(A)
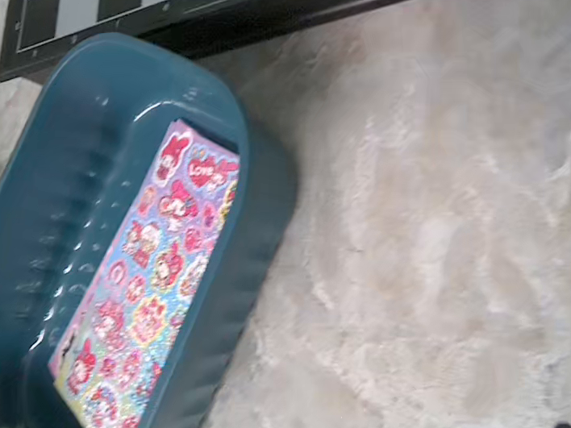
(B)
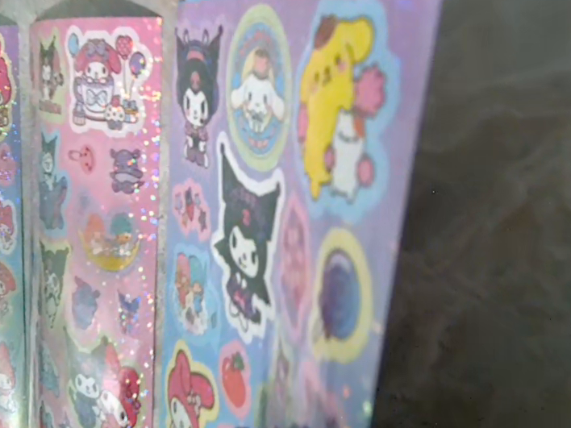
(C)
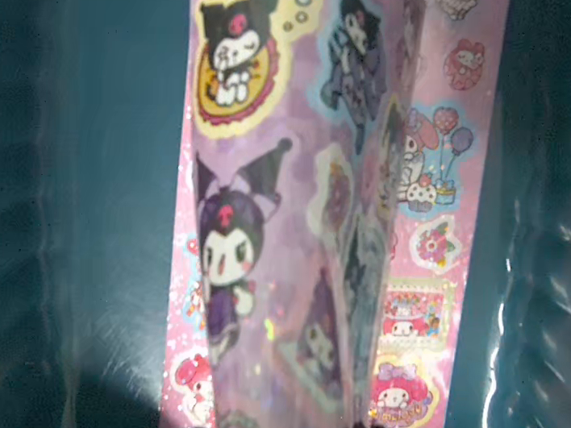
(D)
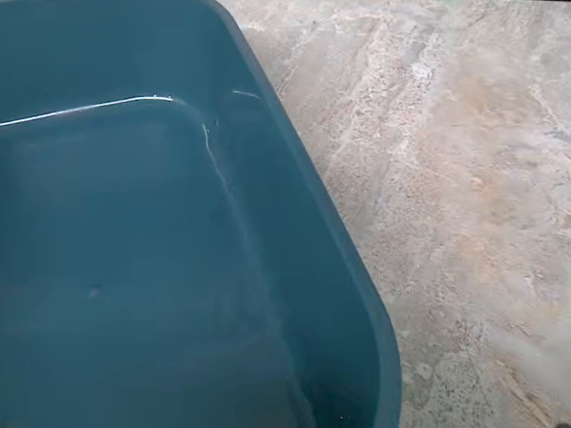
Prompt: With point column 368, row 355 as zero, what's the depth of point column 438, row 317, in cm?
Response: 6.8 centimetres.

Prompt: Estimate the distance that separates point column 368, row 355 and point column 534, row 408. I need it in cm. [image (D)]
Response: 8.9 centimetres.

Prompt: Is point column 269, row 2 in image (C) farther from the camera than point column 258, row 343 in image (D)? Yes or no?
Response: No.

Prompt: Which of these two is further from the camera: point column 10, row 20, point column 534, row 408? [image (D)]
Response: Point column 10, row 20.

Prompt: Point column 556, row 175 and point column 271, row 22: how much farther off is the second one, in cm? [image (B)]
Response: 2.4 centimetres.

